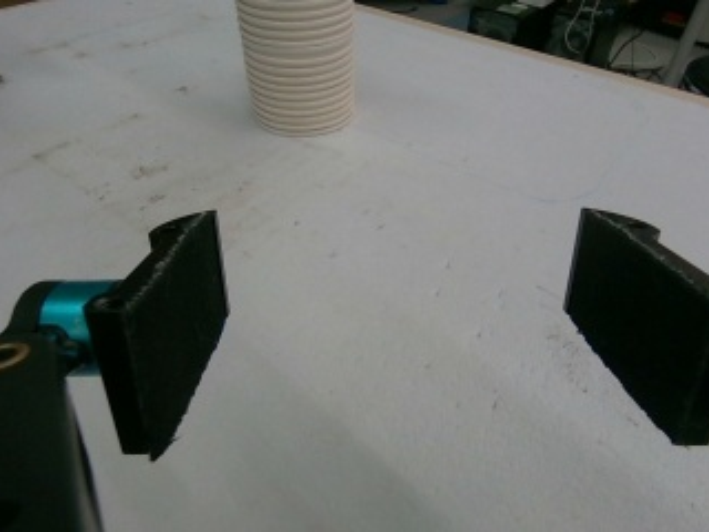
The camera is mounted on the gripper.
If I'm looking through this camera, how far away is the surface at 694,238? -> 24.6 centimeters or so.
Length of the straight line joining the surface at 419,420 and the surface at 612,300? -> Just about 9.3 centimeters.
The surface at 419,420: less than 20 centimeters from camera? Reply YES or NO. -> YES
